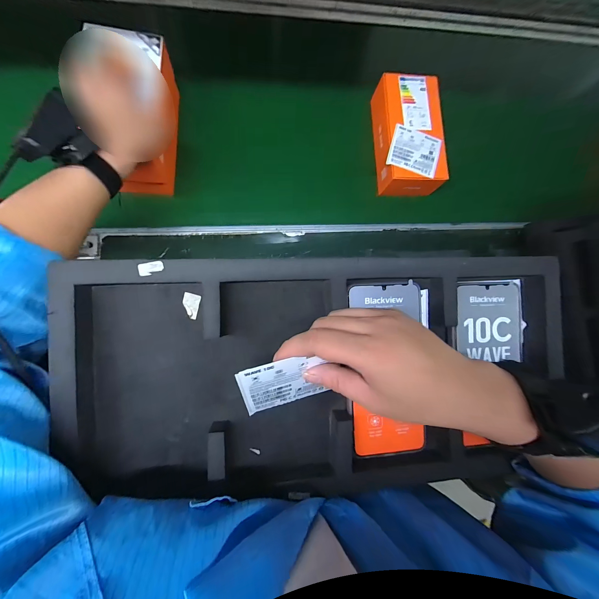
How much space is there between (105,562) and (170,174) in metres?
0.437

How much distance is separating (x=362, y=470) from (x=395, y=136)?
1.574 feet

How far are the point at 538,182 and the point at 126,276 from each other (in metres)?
1.173

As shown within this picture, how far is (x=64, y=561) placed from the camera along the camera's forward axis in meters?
0.143

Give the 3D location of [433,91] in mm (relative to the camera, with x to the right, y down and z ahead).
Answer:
(234, -363, 450)

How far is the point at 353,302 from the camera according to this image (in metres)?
0.253

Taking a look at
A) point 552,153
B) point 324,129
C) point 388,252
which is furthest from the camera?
point 552,153

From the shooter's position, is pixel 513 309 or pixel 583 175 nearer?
pixel 513 309

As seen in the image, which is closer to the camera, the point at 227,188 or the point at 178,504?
the point at 178,504

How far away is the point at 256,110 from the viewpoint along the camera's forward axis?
659 mm

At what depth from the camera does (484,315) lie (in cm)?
27.1

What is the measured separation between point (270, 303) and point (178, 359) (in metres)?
0.101

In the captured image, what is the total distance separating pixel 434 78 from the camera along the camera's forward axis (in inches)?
17.82

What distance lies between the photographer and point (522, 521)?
228 millimetres

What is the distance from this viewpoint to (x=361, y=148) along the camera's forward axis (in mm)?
581

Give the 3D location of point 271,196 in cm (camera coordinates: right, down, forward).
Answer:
(-8.0, -28.7, 72.1)

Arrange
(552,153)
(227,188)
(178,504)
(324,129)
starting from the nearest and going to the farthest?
(178,504) → (324,129) → (227,188) → (552,153)

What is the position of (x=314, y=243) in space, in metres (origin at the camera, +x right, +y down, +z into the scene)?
(0.025, -0.095, 0.438)

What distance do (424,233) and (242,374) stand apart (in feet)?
1.425

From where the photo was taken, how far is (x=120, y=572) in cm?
14.3

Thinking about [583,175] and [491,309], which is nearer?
[491,309]

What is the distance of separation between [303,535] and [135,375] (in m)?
0.190

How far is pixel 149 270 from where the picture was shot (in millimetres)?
217
